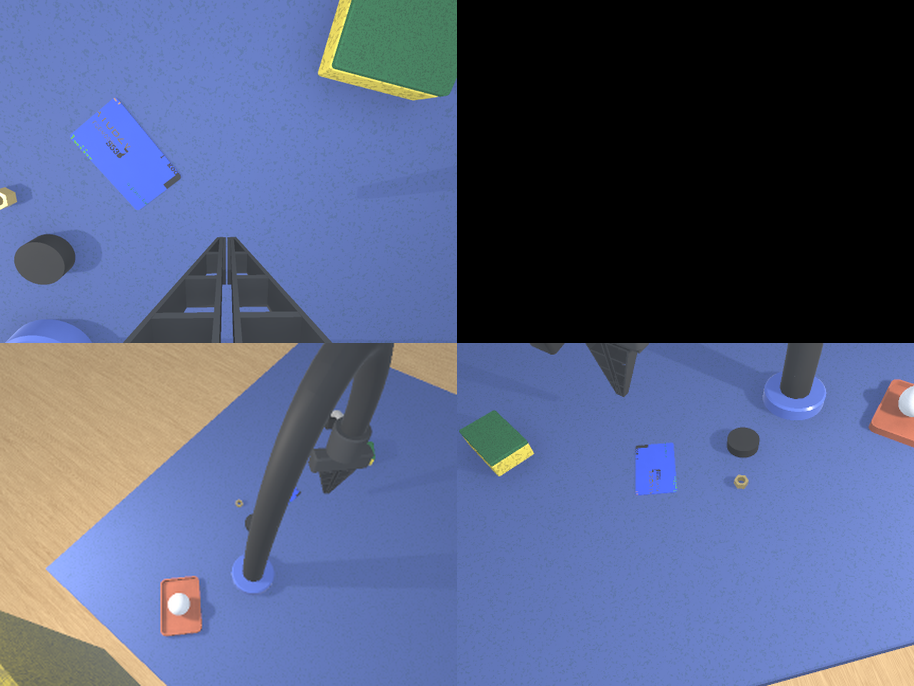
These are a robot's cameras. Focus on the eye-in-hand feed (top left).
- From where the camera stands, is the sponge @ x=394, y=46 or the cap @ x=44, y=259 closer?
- The sponge, it seems.
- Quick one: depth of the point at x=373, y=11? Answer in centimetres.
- The depth is 13.2 centimetres.
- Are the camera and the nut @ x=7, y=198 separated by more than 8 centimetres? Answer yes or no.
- yes
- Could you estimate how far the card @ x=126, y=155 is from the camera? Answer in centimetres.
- Roughly 17.6 centimetres.
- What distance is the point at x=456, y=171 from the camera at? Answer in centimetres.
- 18.7 centimetres, roughly.
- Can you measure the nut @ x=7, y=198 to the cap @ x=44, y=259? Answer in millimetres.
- That's roughly 63 millimetres.
